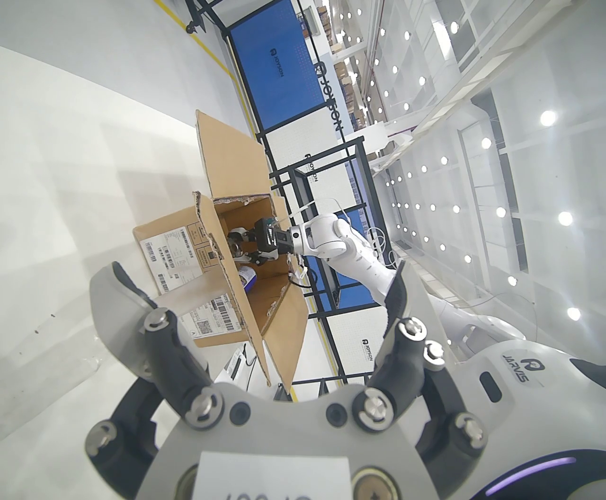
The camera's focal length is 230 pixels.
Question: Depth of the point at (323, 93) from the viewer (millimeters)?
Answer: About 2949 millimeters.

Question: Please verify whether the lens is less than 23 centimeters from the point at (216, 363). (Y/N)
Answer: N.

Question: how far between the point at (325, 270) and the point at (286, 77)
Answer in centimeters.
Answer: Around 304.1 centimeters.

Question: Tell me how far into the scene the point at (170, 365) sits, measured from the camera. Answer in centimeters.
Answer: It's about 7.3 centimeters away.

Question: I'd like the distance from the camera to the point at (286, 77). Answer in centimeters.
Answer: The depth is 298.7 centimeters.

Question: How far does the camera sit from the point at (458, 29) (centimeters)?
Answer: The depth is 308.9 centimeters.

